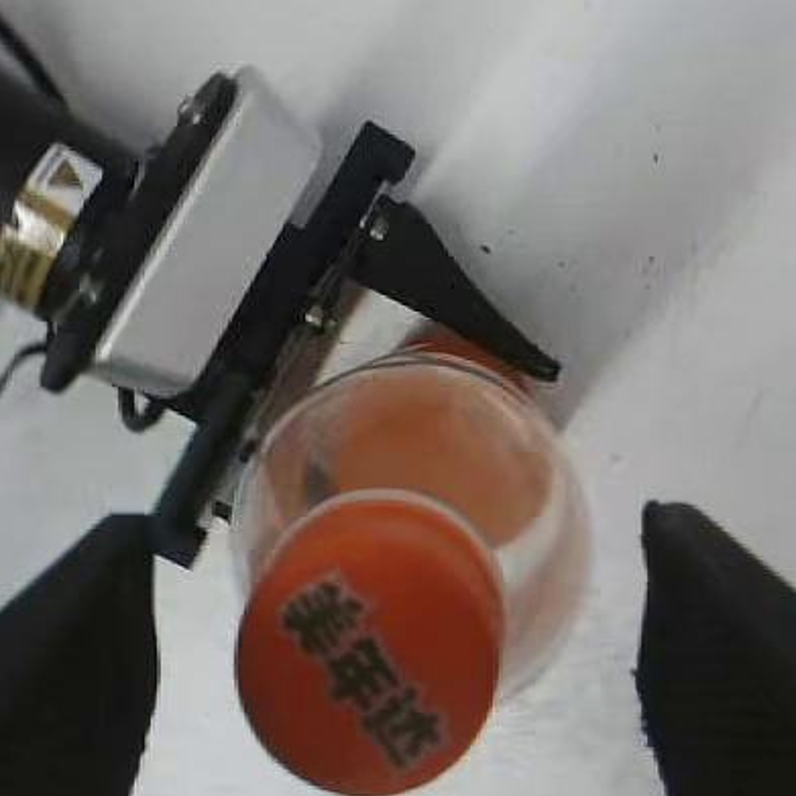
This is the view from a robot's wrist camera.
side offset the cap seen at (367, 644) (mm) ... 4 to the left
